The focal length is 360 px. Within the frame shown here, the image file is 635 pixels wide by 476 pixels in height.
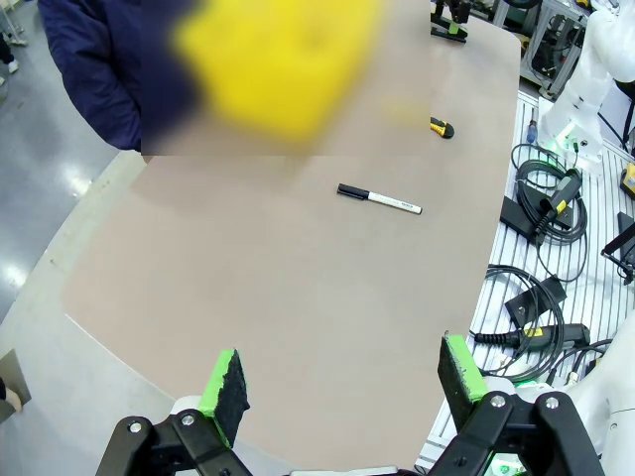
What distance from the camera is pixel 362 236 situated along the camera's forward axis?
0.533 meters

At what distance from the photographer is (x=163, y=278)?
50.0 centimetres

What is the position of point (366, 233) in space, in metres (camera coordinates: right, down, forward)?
(0.076, -0.013, 0.535)

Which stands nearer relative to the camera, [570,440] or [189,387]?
[570,440]

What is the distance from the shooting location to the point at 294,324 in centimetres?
47.4

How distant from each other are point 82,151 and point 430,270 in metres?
2.095

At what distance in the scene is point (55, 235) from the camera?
152.5 centimetres

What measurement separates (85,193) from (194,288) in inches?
62.25

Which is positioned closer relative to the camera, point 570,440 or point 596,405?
point 570,440

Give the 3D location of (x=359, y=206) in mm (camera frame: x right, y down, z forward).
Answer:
(68, -55, 556)

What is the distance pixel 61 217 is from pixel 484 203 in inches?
75.74

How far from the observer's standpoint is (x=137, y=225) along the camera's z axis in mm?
538

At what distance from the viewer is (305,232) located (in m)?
0.536

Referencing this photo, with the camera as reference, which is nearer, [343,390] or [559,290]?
[343,390]

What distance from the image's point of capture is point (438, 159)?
0.602 metres

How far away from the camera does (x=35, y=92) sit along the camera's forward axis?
211.3cm

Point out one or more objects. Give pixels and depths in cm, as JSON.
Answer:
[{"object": "knife", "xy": [442, 127], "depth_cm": 62.3}, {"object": "marker", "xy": [378, 198], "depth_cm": 55.6}]

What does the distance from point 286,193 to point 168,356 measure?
11.95 inches
